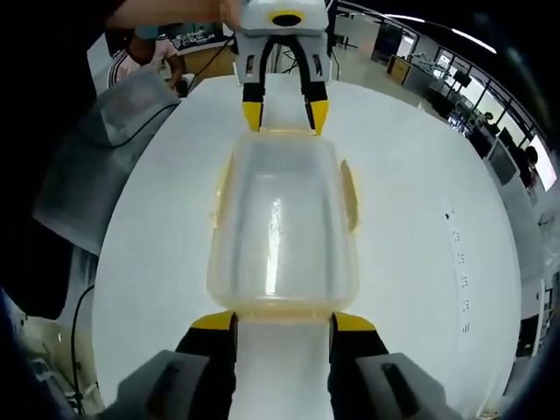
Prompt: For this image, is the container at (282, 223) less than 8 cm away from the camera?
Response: No

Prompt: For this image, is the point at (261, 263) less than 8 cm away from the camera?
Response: No

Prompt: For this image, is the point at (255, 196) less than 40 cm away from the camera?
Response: Yes

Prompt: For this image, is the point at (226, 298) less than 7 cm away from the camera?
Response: No

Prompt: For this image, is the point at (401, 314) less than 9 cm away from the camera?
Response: No

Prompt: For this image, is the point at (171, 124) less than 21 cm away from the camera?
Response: No

